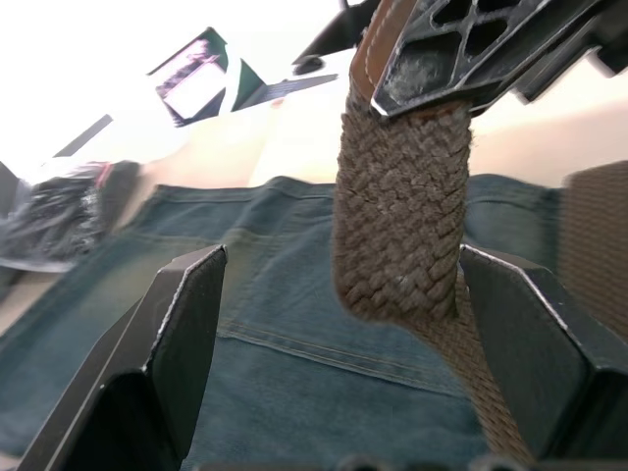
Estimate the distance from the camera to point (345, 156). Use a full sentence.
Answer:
The range from the camera to point (345, 156) is 9.7cm.
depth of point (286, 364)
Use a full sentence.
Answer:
The camera's distance to point (286, 364) comes out to 23.5cm.
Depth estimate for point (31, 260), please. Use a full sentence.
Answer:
Looking through the camera, point (31, 260) is about 38.5cm away.
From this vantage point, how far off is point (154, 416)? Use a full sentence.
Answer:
The z-distance from the camera to point (154, 416) is 6.2cm.
